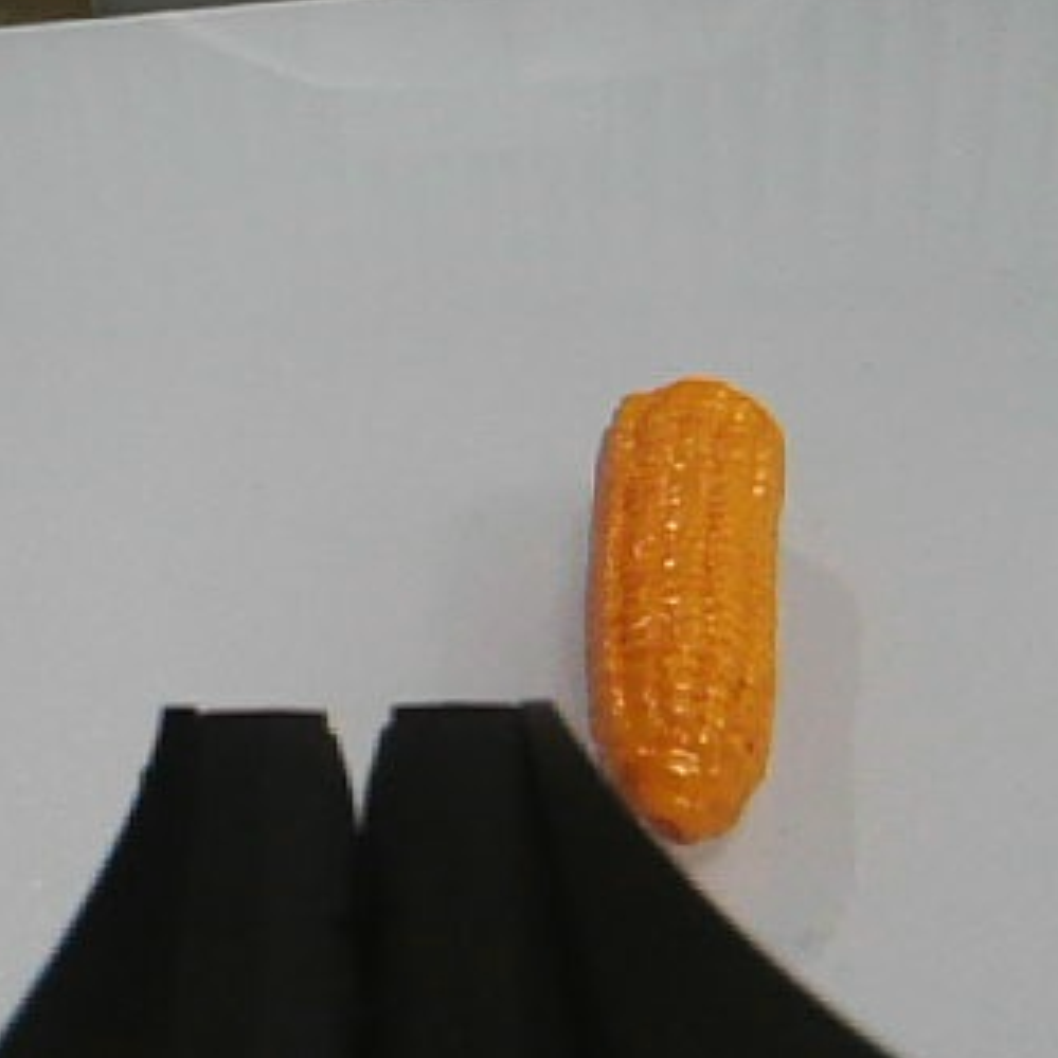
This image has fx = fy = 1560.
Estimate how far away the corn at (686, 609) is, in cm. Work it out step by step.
Real span: about 3.9 cm
Edge pixels: (588, 605), (772, 613)
Apparent span = sqrt((772 - 588)^2 + (613 - 605)^2) = 184 px
Distance = focal length * real span / apparent span = 1560 * 3.9 / 184 = 33.1 cm
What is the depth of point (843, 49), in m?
0.715
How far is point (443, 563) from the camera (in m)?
0.418
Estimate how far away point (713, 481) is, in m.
0.365
